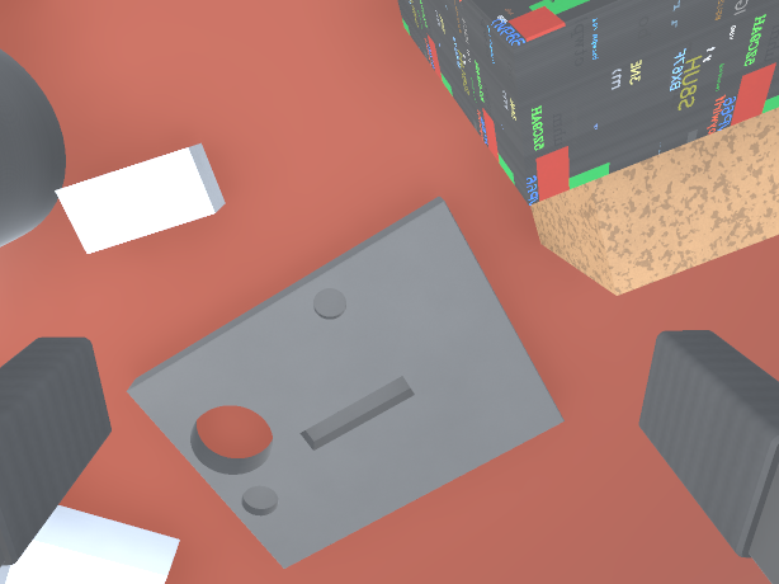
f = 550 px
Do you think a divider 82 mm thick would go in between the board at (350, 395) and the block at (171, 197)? No.
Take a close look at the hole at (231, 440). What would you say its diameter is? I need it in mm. 41
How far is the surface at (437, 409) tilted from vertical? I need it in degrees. 90
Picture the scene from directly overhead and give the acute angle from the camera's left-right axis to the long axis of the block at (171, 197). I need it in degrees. 16
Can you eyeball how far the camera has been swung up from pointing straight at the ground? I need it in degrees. 20
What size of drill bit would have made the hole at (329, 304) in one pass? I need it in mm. 16
